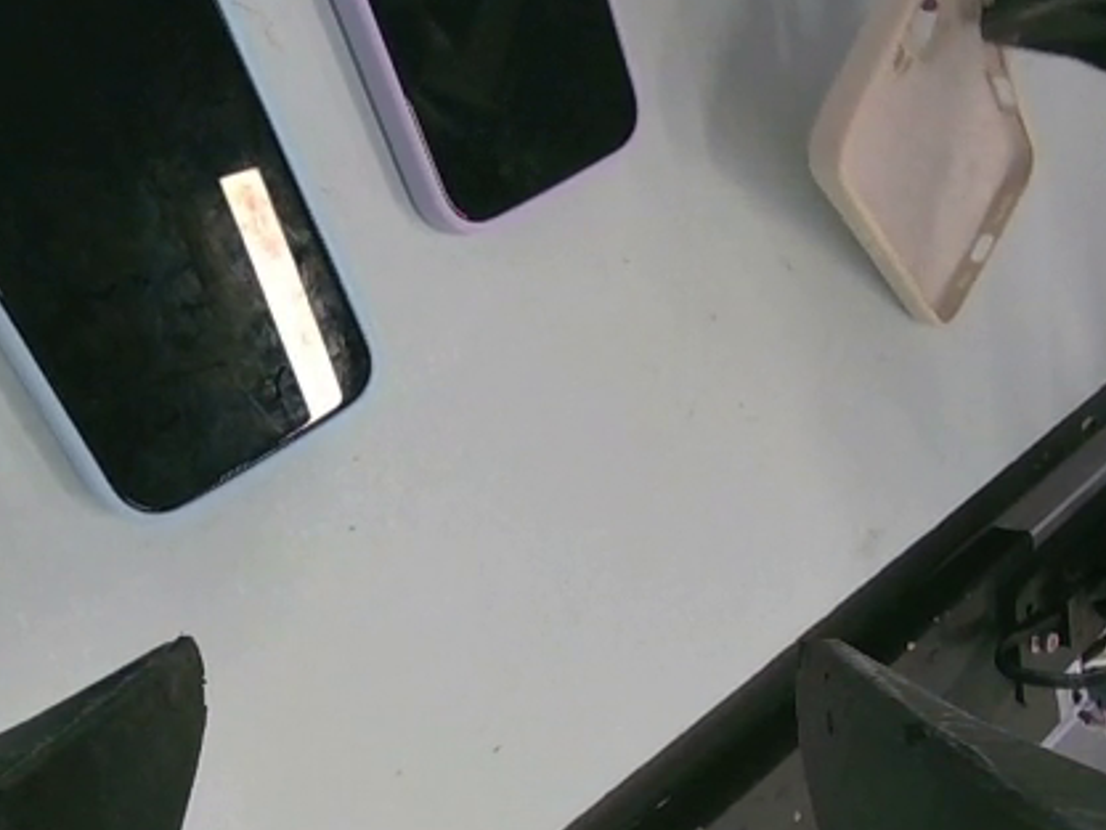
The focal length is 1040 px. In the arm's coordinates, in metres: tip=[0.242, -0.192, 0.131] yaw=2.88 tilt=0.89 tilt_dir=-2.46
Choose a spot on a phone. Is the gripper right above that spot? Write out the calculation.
Phone: at (35, 59)
Where the gripper would land: (200, 536)
Offset right in the picture ≈ -0.031 m
Offset up in the picture ≈ 0.100 m
Picture right, in the arm's axes = (cos(yaw), sin(yaw)) = (cos(2.88), sin(2.88)) = (-0.966, 0.259)
Picture up, in the arm's axes = (-sin(yaw), cos(yaw)) = (-0.259, -0.966)
Move = offset right × picture right + offset up × picture up = -0.031 × (-0.966, 0.259) + 0.100 × (-0.259, -0.966) = (0.004, -0.105) m
Goal = tip + move = (0.242, -0.192) + (0.004, -0.105) = (0.246, -0.297) m
Distance to move = √(0.004² + (-0.105)²) = 0.105 m
Lined up (within 0.02 m)? 0.105 ≥ 0.02, so no
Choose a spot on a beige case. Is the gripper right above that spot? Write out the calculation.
Beige case: at (919, 139)
Where the gripper would land: (200, 536)
Offset right in the picture ≈ 0.229 m
Offset up in the picture ≈ 0.107 m
Picture right, in the arm's axes = (cos(yaw), sin(yaw)) = (cos(2.88), sin(2.88)) = (-0.966, 0.259)
Picture up, in the arm's axes = (-sin(yaw), cos(yaw)) = (-0.259, -0.966)
Move = offset right × picture right + offset up × picture up = 0.229 × (-0.966, 0.259) + 0.107 × (-0.259, -0.966) = (-0.249, -0.044) m
Goal = tip + move = (0.242, -0.192) + (-0.249, -0.044) = (-0.007, -0.236) m
Distance to move = √((-0.249)² + (-0.044)²) = 0.253 m
Lined up (within 0.02 m)? 0.253 ≥ 0.02, so no
